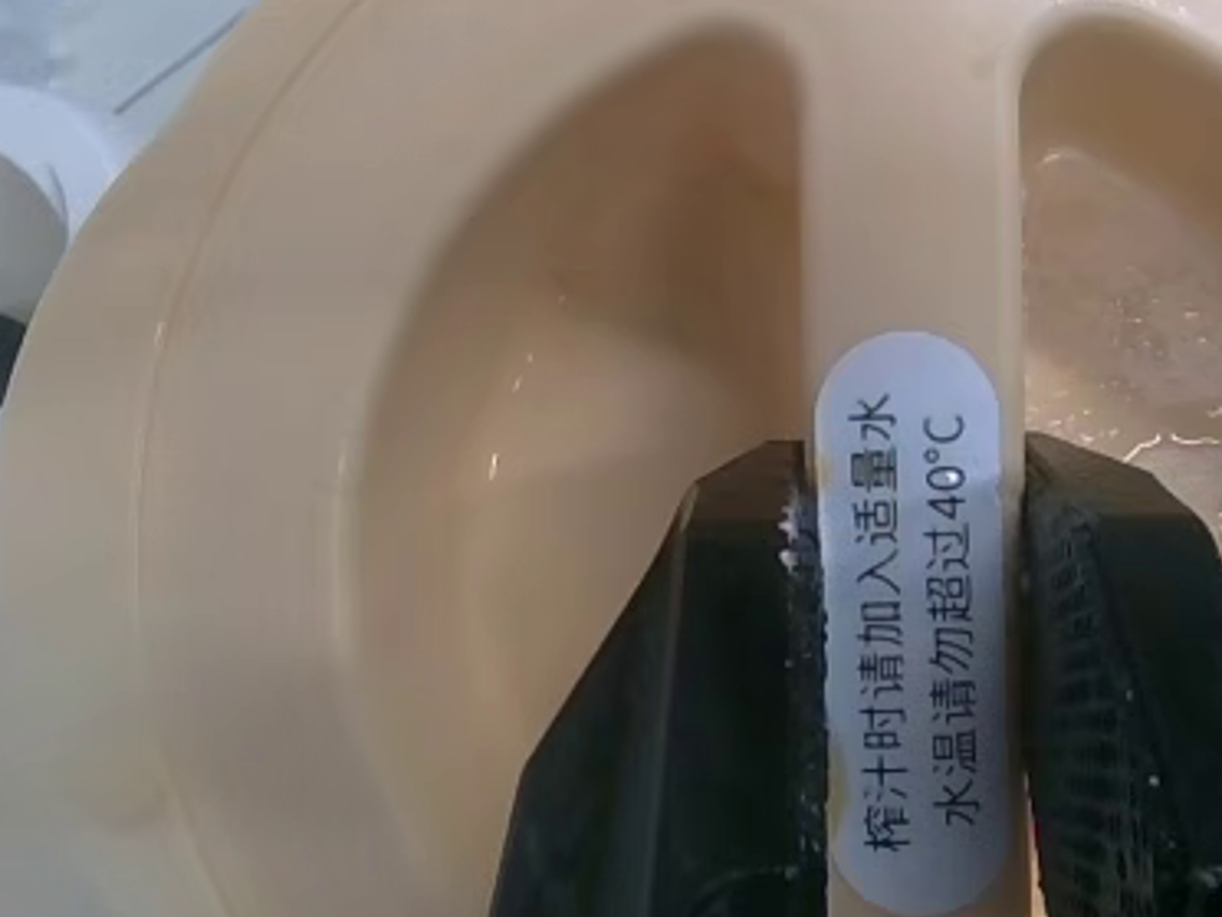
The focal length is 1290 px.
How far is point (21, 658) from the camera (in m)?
0.100
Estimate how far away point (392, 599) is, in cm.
10.5
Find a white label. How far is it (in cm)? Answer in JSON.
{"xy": [905, 409], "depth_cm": 8.9}
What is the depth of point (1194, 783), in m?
0.064
